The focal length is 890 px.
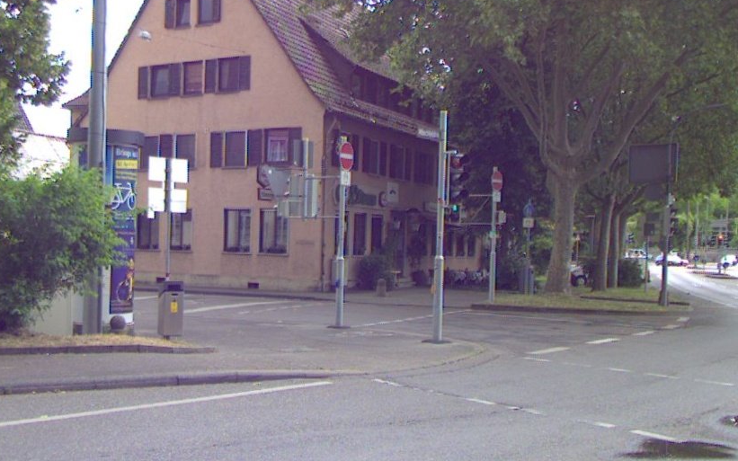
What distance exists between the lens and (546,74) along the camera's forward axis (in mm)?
32813

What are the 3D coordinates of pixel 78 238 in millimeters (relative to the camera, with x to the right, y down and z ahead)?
(-4032, 98, 11836)

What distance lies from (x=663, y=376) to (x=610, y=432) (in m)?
4.29

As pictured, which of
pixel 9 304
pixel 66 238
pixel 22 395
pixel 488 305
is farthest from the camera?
pixel 488 305

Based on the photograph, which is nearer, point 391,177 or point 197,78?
point 197,78

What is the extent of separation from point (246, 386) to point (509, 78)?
93.8 ft

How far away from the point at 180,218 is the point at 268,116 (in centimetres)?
895

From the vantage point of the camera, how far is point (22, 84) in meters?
11.0

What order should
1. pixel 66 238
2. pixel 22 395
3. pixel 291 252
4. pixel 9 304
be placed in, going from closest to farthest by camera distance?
pixel 22 395 < pixel 9 304 < pixel 66 238 < pixel 291 252

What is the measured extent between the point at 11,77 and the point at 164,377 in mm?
4436

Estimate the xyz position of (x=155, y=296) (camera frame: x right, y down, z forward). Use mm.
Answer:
(-3458, 1033, 13952)

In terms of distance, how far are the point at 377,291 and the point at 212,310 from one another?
31.5 feet

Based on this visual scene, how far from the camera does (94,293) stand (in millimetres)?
14217

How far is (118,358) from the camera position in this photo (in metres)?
10.2

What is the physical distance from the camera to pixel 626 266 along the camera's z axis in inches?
2044

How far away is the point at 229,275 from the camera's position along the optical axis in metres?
34.0

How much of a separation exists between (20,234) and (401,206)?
28.5m

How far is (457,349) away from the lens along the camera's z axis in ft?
46.3

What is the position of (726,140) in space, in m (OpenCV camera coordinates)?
(14.88, -3.63, 40.68)

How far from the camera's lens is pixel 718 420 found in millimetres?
9227

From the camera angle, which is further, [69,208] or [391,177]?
[391,177]

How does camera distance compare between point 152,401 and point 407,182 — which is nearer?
point 152,401

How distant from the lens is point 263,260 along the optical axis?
33372 millimetres
